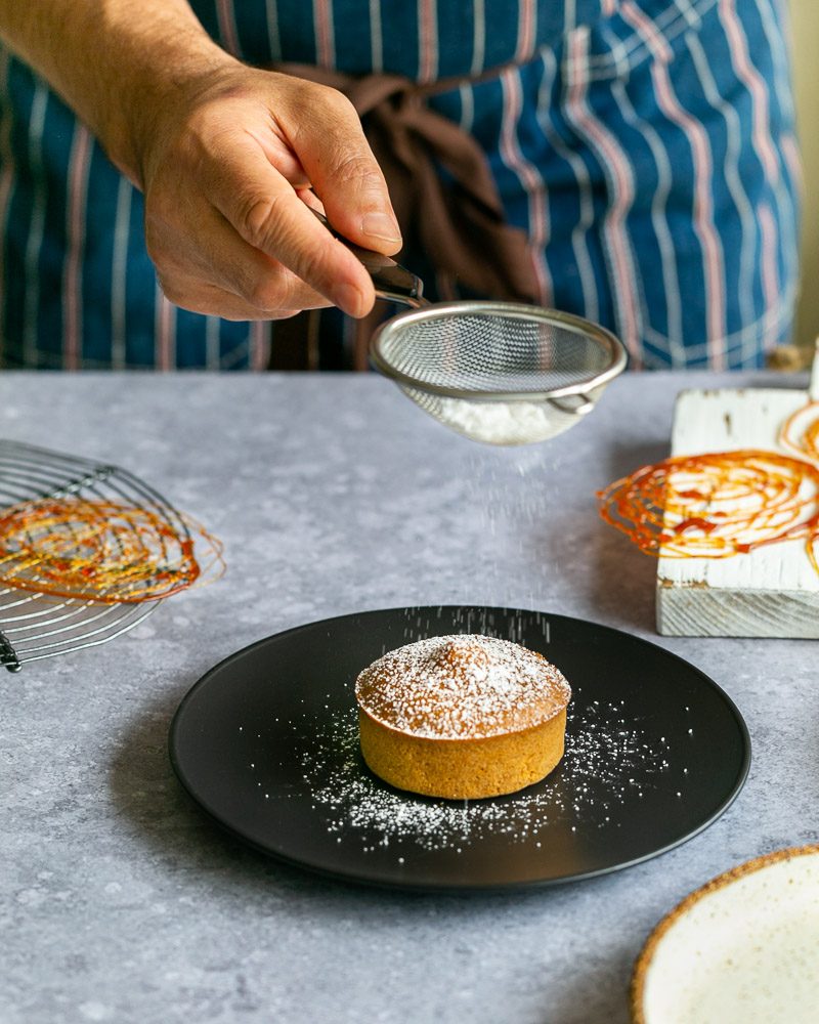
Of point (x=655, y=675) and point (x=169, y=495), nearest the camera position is point (x=655, y=675).
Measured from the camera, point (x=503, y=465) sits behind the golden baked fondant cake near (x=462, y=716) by 11.8 inches.
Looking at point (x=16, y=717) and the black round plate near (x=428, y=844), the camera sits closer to the black round plate near (x=428, y=844).
